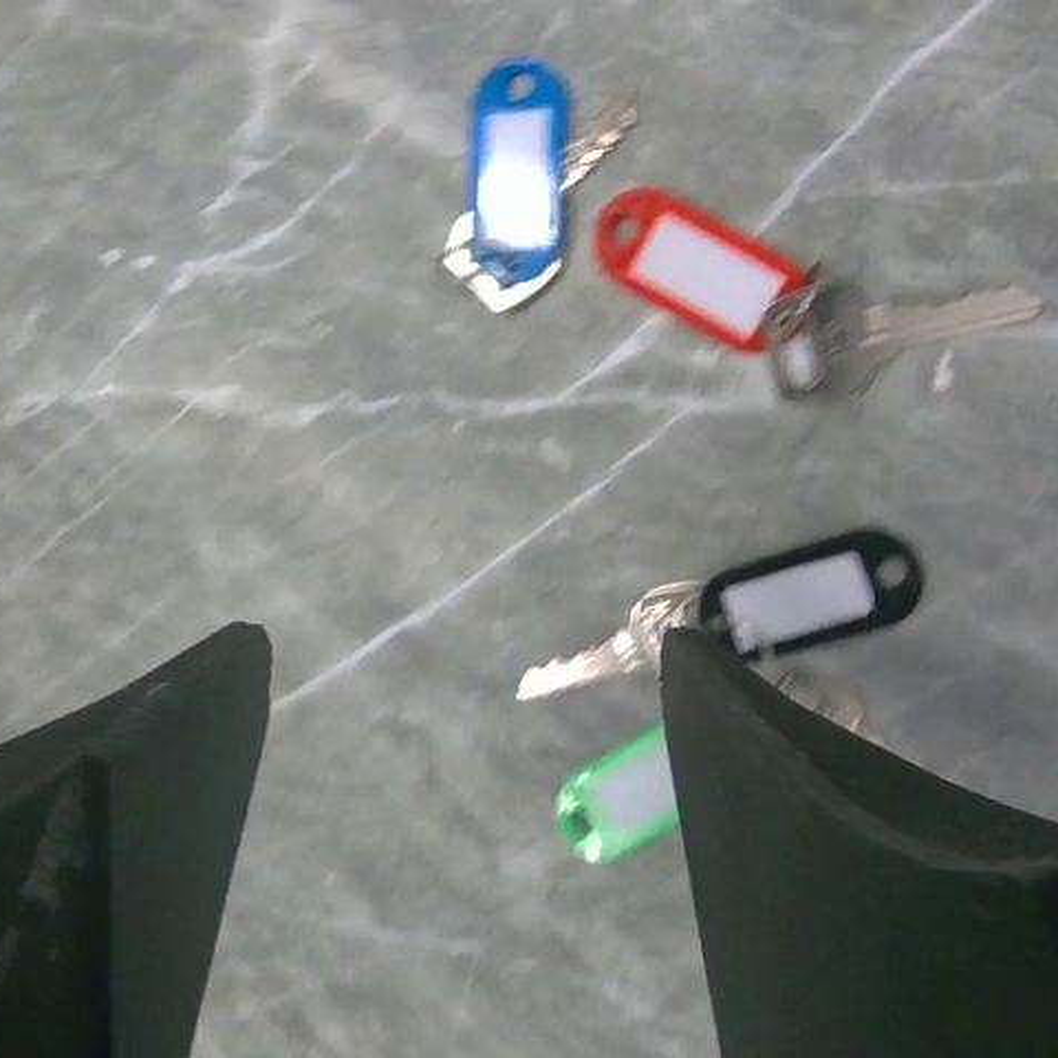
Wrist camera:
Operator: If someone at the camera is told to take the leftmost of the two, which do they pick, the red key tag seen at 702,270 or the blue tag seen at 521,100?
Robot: the blue tag
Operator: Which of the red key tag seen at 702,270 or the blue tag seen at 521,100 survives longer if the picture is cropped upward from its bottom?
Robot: the blue tag
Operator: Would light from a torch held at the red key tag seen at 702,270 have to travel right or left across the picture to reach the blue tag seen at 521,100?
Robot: left
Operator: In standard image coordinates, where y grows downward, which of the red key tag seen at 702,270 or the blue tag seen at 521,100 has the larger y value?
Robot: the red key tag
